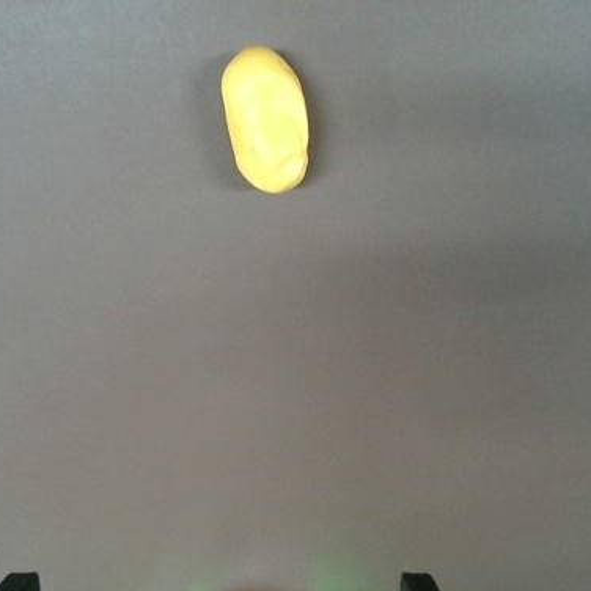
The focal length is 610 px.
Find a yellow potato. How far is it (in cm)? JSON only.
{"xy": [263, 95], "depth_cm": 39.0}
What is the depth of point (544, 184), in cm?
44.8
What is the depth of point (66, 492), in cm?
60.4
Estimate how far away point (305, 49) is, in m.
0.417
